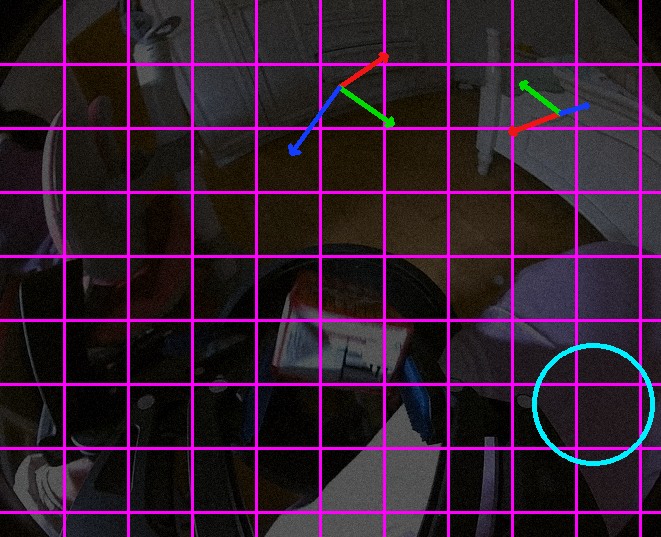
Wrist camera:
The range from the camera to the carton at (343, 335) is 92 mm.
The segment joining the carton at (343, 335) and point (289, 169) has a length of 1359 mm.
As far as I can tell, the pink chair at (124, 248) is 382 mm from the camera.
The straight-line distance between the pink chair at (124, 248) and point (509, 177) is 1451 mm.
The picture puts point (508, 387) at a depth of 96 mm.
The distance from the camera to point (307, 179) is 1195 mm.
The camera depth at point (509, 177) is 949 mm.
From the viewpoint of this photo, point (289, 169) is 1289 mm away.
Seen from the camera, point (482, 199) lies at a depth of 903 mm.
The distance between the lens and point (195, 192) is 514 mm.
